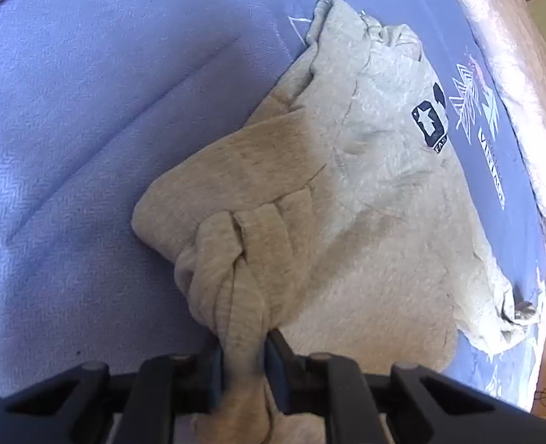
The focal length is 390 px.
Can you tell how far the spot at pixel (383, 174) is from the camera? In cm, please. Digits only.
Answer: 29.1
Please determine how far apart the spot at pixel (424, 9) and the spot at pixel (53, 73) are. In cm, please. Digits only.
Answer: 56.5
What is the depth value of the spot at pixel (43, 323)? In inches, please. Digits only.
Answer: 5.5
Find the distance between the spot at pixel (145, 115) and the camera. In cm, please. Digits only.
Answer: 18.6
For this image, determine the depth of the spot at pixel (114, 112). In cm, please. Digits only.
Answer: 17.3
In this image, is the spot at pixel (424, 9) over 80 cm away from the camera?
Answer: no
